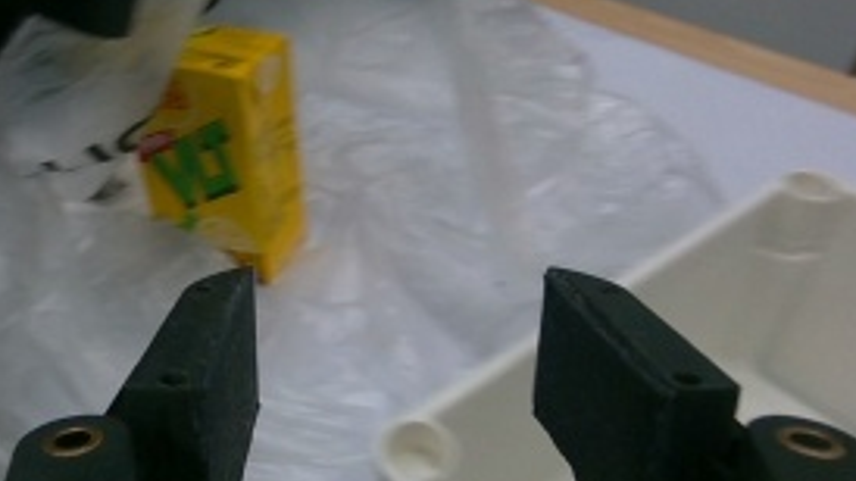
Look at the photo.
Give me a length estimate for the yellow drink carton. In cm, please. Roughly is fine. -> roughly 10 centimetres
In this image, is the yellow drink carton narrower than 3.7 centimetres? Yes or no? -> no
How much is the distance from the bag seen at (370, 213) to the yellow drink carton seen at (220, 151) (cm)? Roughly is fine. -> roughly 10 centimetres
